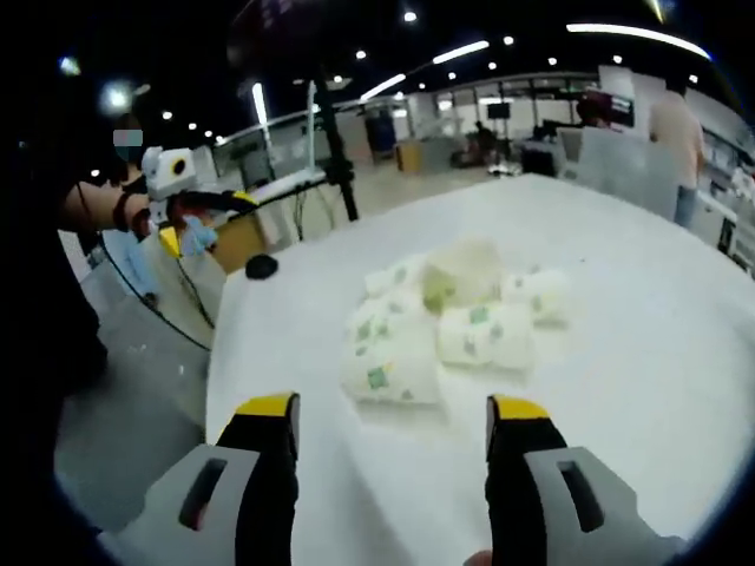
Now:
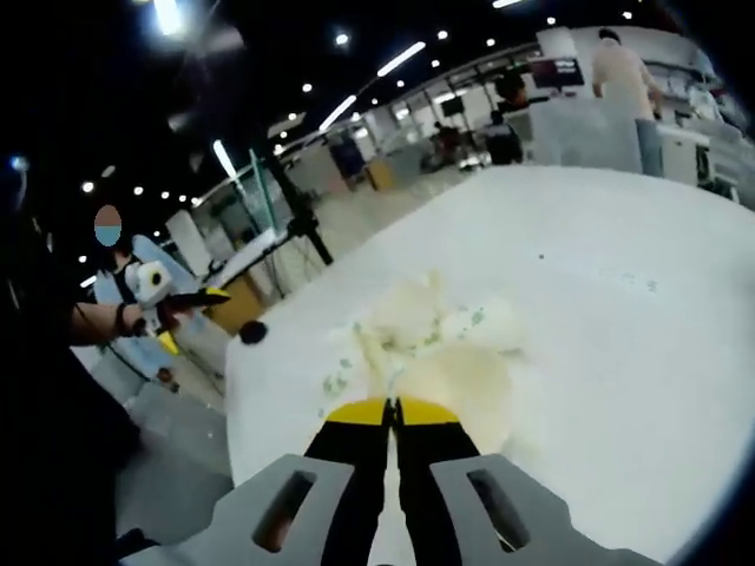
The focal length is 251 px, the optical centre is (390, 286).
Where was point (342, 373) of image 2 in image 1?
[387, 316]
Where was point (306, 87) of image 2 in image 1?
[359, 54]
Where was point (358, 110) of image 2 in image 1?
[403, 90]
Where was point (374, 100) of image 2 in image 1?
[422, 85]
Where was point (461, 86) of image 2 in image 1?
[511, 95]
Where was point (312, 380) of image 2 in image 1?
[330, 325]
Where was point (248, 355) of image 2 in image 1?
[251, 289]
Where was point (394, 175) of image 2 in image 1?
[423, 161]
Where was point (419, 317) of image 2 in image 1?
[487, 273]
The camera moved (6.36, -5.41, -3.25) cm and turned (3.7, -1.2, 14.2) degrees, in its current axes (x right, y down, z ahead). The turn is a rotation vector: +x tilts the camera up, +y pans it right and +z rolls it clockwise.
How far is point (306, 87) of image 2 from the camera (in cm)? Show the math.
Same point in image 1: (359, 54)
Lens distortion: too large to triangulate
Estimated depth ≈ 330.8 cm
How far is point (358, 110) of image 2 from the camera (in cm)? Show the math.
Same point in image 1: (403, 90)
Lens distortion: too large to triangulate
Estimated depth ≈ 482.7 cm
